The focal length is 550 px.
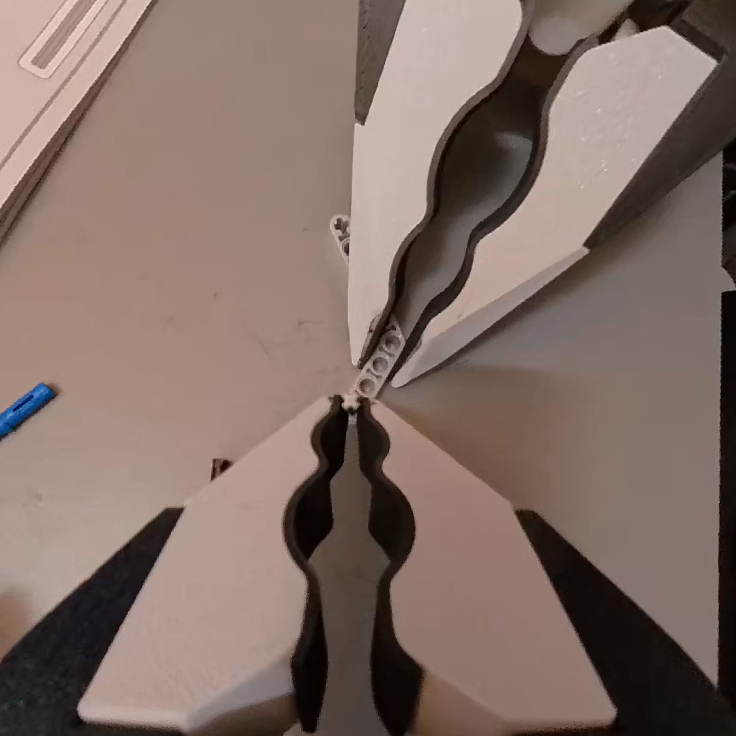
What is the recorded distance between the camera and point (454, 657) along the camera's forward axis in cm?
6.6

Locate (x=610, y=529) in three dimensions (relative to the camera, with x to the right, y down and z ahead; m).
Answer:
(0.079, 0.055, 0.174)

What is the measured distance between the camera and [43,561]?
0.146 m

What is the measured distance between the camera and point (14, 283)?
6.65 inches

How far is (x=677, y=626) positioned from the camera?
0.167 m

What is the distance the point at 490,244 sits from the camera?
0.146 meters

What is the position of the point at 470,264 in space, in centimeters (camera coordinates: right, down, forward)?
(2.6, -2.3, 14.8)

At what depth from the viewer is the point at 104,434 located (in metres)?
0.159

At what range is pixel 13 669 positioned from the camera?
0.062 meters

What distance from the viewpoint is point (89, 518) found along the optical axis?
0.497ft

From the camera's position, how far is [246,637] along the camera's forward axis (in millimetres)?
67
